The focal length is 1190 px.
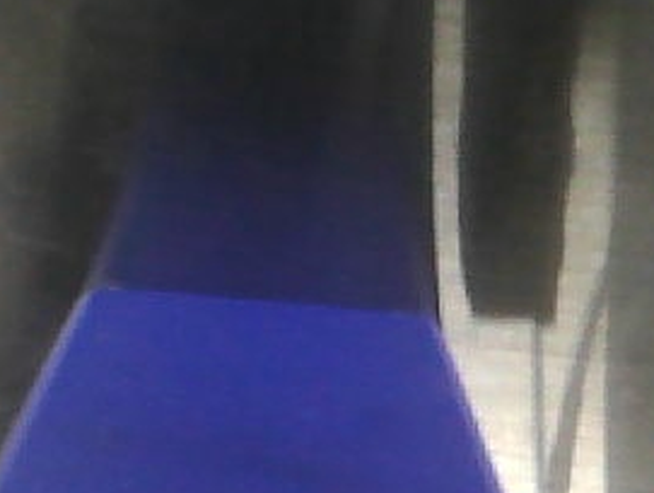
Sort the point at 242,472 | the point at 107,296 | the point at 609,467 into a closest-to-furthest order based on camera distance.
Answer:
the point at 242,472, the point at 107,296, the point at 609,467

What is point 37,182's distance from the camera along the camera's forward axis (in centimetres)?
15.3

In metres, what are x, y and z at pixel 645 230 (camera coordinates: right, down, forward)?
(0.040, -0.002, 0.158)

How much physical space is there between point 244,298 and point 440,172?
0.098 ft

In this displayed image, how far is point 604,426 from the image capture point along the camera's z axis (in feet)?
0.54

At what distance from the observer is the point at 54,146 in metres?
0.15

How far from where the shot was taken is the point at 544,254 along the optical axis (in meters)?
0.16

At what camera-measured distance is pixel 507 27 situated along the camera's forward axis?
5.89 inches

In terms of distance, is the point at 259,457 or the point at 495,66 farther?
the point at 495,66

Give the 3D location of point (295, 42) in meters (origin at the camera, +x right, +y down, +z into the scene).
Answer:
(-0.004, -0.025, 0.149)

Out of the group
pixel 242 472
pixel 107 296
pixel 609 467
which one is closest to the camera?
pixel 242 472

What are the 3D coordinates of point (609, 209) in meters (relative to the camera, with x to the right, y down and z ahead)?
(0.036, -0.005, 0.157)

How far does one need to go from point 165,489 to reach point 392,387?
0.117 feet

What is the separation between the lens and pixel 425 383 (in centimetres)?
13.4

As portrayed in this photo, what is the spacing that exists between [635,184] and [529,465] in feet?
0.14

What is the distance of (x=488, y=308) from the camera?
0.16 m

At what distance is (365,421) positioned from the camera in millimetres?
116

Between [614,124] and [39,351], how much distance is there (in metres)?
0.08

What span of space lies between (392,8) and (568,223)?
3.6 centimetres

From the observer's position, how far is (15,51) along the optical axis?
0.487ft

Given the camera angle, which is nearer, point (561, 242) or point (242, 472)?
point (242, 472)

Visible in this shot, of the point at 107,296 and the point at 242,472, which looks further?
the point at 107,296
